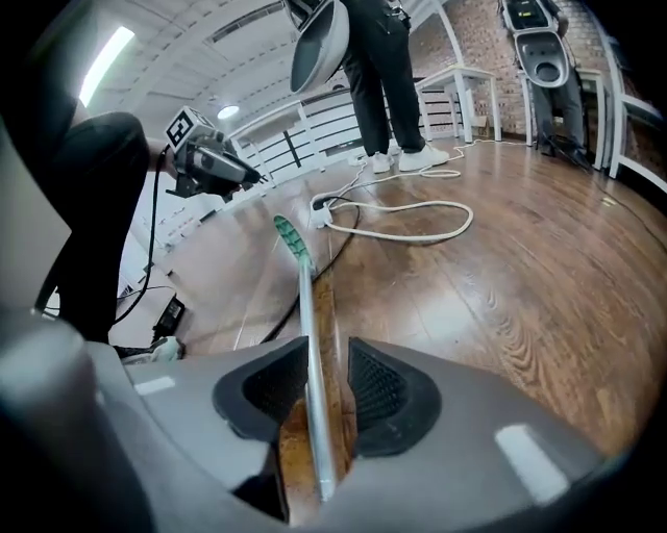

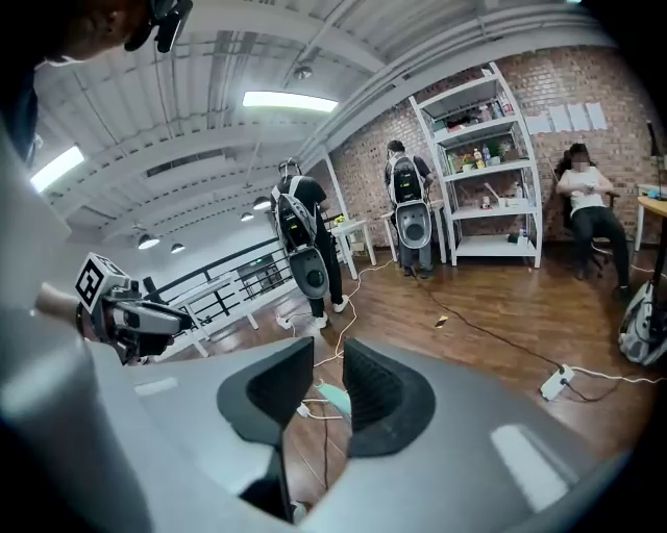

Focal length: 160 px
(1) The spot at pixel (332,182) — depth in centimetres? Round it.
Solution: 322
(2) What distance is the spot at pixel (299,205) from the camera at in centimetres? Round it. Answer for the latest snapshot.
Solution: 116
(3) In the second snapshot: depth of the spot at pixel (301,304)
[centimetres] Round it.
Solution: 204
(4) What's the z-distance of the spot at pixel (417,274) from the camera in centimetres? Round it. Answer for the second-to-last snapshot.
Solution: 21
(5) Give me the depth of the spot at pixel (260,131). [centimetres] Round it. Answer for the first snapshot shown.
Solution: 128
